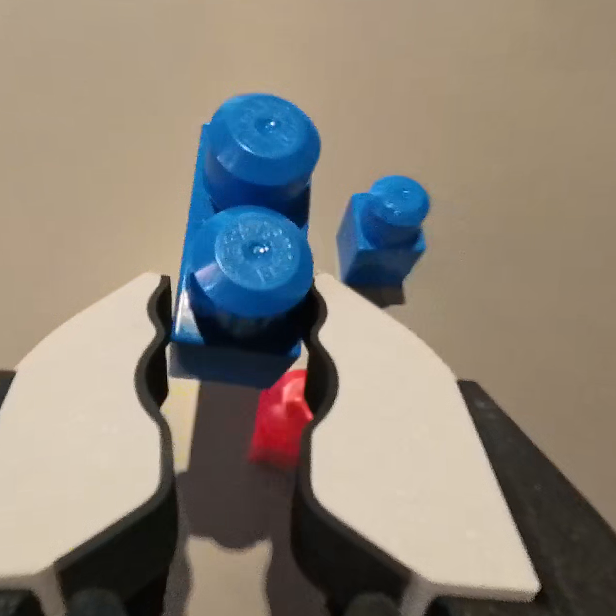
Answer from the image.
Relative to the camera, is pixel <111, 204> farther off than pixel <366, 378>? yes
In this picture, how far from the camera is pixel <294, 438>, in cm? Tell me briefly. Approximately 20.0 cm.
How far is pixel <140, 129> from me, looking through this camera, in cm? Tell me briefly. Maybe 30.1 cm.
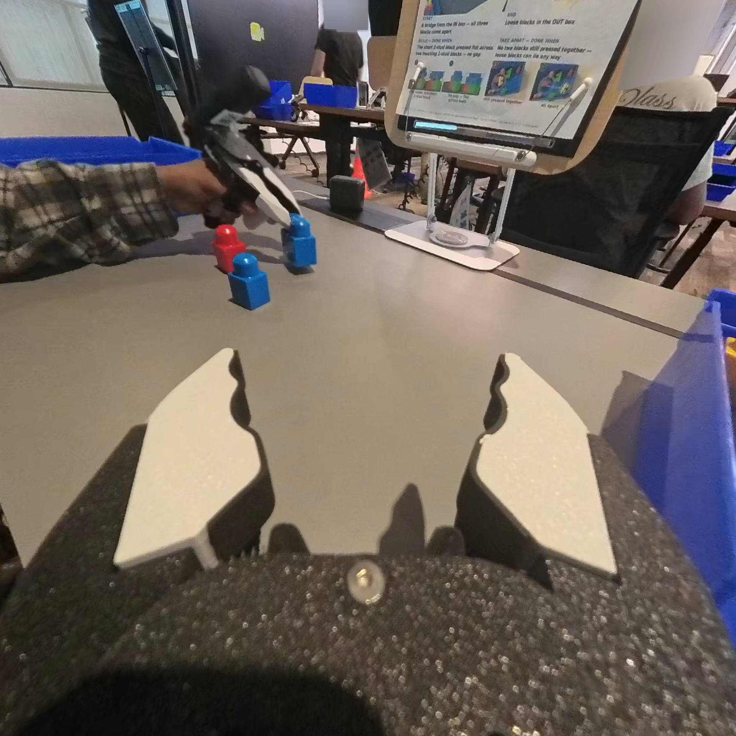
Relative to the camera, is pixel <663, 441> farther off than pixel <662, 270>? no
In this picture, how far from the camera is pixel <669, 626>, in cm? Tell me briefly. Approximately 4.8 cm.
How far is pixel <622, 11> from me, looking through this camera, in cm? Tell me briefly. Maybe 33.3 cm.
